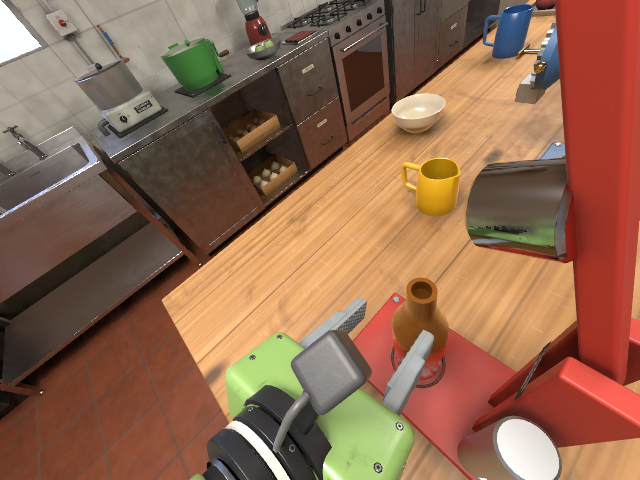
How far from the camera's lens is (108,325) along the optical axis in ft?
5.95

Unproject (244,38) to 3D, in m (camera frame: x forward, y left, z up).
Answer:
(2.028, 0.575, 1.534)

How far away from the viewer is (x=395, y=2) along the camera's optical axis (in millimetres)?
2022

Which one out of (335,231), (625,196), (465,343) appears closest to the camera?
(625,196)

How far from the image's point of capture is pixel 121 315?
1840 mm

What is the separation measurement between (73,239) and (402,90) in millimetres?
2760

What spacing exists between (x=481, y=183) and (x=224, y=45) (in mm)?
2447

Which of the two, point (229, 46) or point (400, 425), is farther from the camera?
point (229, 46)

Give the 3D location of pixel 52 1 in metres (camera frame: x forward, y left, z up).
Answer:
(1.364, 1.370, 1.221)

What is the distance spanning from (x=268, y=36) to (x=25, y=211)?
178.7cm

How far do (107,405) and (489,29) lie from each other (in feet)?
16.64

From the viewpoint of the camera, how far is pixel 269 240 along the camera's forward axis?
635 mm

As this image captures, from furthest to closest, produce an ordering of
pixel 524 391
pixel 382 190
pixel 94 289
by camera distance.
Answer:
1. pixel 94 289
2. pixel 382 190
3. pixel 524 391

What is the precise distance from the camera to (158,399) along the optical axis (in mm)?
1395

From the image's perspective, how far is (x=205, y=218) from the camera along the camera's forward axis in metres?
1.75

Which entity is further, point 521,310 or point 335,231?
point 335,231

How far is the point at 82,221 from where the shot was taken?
4.412 feet

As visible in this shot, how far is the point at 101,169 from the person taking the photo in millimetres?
1300

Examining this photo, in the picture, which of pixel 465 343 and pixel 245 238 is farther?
pixel 245 238

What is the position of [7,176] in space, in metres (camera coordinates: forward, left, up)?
(1.475, 1.730, 0.352)

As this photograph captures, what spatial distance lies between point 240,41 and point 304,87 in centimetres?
71.0

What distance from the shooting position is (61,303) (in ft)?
5.82

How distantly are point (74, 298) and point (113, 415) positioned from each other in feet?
2.78
